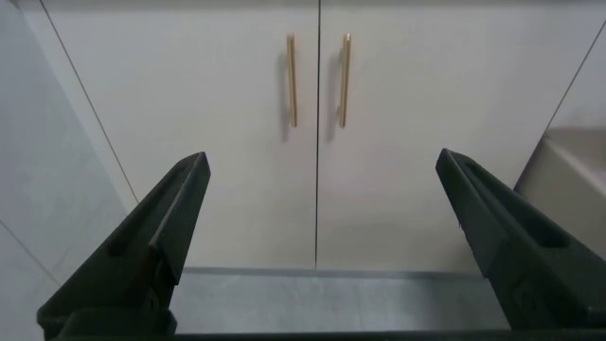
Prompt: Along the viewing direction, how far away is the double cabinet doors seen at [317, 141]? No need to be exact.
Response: The camera's distance to the double cabinet doors seen at [317, 141] comes out to 526 millimeters.

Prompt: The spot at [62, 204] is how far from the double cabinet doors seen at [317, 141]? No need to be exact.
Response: The straight-line distance between the double cabinet doors seen at [317, 141] and the spot at [62, 204] is 416 millimeters.

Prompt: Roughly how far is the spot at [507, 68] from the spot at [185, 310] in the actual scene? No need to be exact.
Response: The distance from the spot at [507, 68] to the spot at [185, 310] is 849 millimeters.

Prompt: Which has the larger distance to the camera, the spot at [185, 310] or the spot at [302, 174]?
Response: Of the spot at [185, 310] and the spot at [302, 174], the more remote from the camera is the spot at [185, 310].

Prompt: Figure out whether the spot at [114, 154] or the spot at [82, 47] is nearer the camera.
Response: Comparing the spot at [82, 47] with the spot at [114, 154], the nearer to the camera is the spot at [82, 47].

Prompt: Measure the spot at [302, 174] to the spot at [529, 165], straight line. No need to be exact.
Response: The Euclidean distance from the spot at [302, 174] to the spot at [529, 165] measures 409 millimeters.

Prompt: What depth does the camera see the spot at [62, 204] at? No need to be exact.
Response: The camera sees the spot at [62, 204] at a depth of 486 millimeters.

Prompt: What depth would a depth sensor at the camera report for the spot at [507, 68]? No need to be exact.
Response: In camera coordinates, the spot at [507, 68] has a depth of 431 millimeters.

